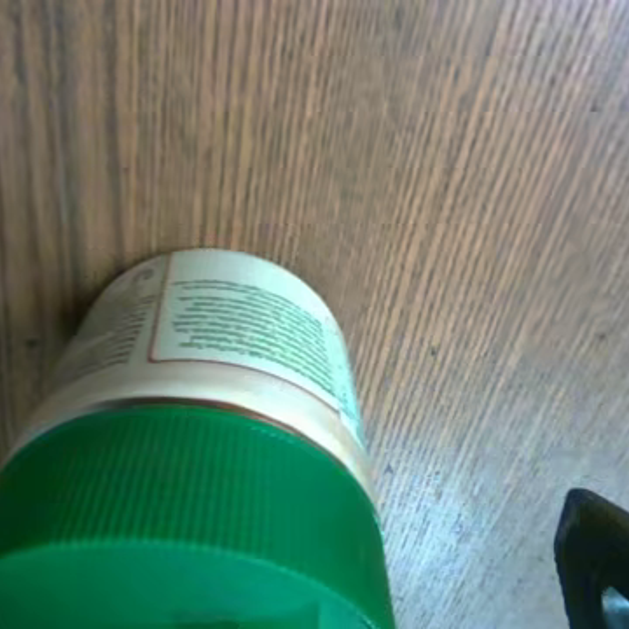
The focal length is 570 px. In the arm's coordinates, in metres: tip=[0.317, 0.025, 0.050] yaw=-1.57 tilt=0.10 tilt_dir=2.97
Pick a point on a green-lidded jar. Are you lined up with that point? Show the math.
Green-lidded jar: pixel (219, 367)
Spot straight below the gripper: (272, 332)
Offset right in the picture ≈ -0.008 m
Offset up in the picture ≈ 0.026 m, after correcting for the viewing angle (in raw pixels, the point is below the landing spot)
Picture right, in the arm's axes = (cos(yaw), sin(yaw)) = (cos(-1.57), sin(-1.57)) = (0.001, -1.000)
Picture up, in the arm's axes = (-sin(yaw), cos(yaw)) = (1.000, 0.001)
Move = offset right × picture right + offset up × picture up = -0.008 × (0.001, -1.000) + 0.026 × (1.000, 0.001) = (0.026, 0.008) m
New position = tip + move = (0.317, 0.025) + (0.026, 0.008) = (0.343, 0.033) m
Length of the move = √(0.026² + 0.008²) = 0.027 m
Lined up (within 0.02 m)? 0.027 ≥ 0.02, so no
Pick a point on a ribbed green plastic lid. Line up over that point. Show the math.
Ribbed green plastic lid: pixel (166, 533)
Spot straight below the gripper: (272, 332)
Offset right in the picture ≈ -0.011 m
Offset up in the picture ≈ 0.023 m, after correcting for the viewing angle (in raw pixels, the point is below the landing spot)
Picture right, in the arm's axes = (cos(yaw), sin(yaw)) = (cos(-1.57), sin(-1.57)) = (0.001, -1.000)
Picture up, in the arm's axes = (-sin(yaw), cos(yaw)) = (1.000, 0.001)
Move = offset right × picture right + offset up × picture up = -0.011 × (0.001, -1.000) + 0.023 × (1.000, 0.001) = (0.023, 0.011) m
New position = tip + move = (0.317, 0.025) + (0.023, 0.011) = (0.340, 0.036) m
Length of the move = √(0.023² + 0.011²) = 0.025 m
Lined up before moving (within 0.02 m)? 0.025 ≥ 0.02, so no
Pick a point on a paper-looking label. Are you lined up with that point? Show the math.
Paper-looking label: pixel (247, 324)
Spot straight below the gripper: (272, 332)
Offset right in the picture ≈ -0.004 m
Offset up in the picture ≈ 0.025 m
Picture right, in the arm's axes = (cos(yaw), sin(yaw)) = (cos(-1.57), sin(-1.57)) = (0.001, -1.000)
Picture up, in the arm's axes = (-sin(yaw), cos(yaw)) = (1.000, 0.001)
Move = offset right × picture right + offset up × picture up = -0.004 × (0.001, -1.000) + 0.025 × (1.000, 0.001) = (0.025, 0.004) m
New position = tip + move = (0.317, 0.025) + (0.025, 0.004) = (0.342, 0.029) m
Length of the move = √(0.025² + 0.004²) = 0.025 m
Lined up (within 0.02 m)? 0.025 ≥ 0.02, so no
